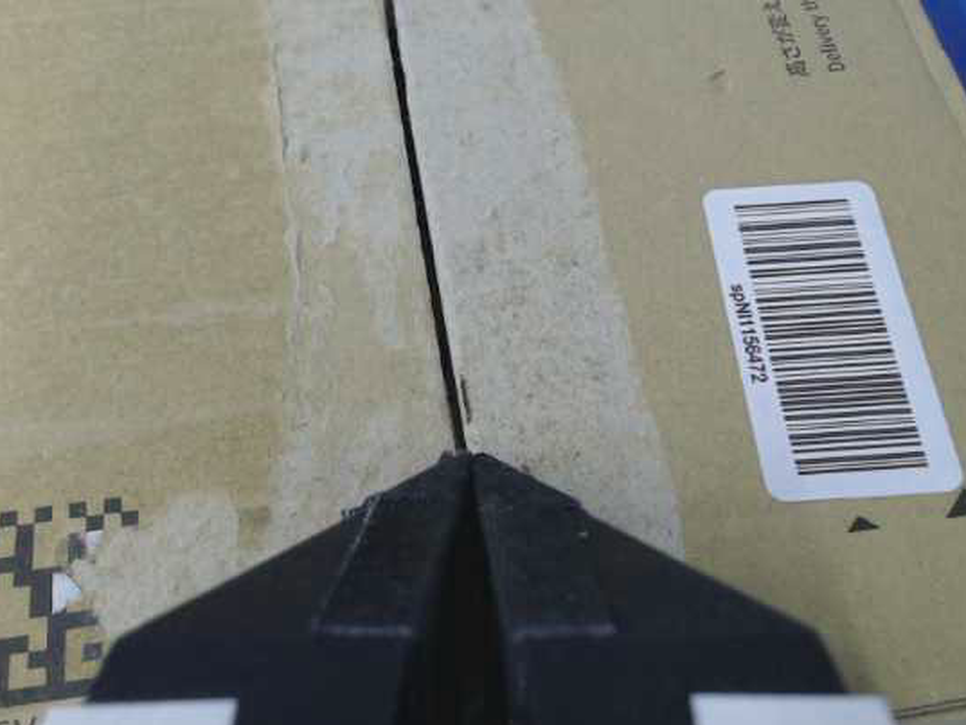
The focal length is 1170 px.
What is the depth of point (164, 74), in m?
0.216
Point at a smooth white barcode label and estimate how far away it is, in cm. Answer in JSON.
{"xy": [831, 335], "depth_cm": 18.1}
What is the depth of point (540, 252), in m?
0.193
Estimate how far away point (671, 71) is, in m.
0.212
